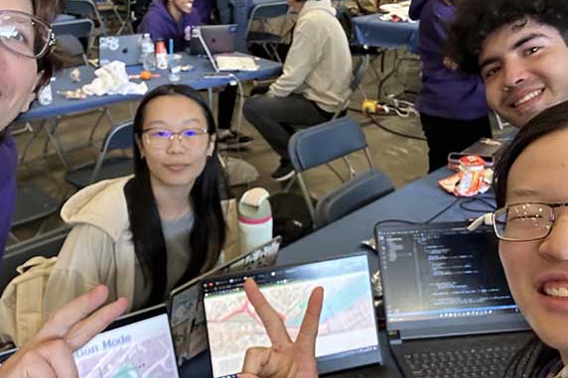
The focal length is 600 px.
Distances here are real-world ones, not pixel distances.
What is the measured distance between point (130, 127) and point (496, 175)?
220cm

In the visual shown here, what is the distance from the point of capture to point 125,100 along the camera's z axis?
363 cm

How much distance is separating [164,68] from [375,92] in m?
2.84

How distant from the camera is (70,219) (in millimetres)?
1756

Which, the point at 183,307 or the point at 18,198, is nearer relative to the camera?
the point at 183,307

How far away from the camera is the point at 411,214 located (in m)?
2.26

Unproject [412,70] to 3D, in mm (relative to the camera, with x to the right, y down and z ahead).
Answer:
(1517, -1399, 7170)

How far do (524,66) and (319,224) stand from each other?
89 cm

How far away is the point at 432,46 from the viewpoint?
338 cm

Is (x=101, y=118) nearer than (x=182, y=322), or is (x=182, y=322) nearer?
(x=182, y=322)

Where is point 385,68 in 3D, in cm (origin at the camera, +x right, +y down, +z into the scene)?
(123, -146, 732)

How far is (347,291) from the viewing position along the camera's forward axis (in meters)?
1.49

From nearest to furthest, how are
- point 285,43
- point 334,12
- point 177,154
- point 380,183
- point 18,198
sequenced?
point 177,154 → point 380,183 → point 18,198 → point 334,12 → point 285,43

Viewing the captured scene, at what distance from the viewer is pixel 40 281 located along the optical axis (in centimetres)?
173

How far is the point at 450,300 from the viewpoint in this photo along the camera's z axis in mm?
1659

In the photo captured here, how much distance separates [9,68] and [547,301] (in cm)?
106

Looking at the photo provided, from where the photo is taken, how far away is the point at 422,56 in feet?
11.6

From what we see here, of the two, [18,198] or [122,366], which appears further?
[18,198]

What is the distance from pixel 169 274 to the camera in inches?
77.4

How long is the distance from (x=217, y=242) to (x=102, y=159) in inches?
52.1

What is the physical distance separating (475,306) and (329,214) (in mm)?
718

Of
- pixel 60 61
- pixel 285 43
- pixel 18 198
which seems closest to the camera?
pixel 60 61

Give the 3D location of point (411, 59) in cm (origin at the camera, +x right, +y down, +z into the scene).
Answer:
(156, -159, 742)
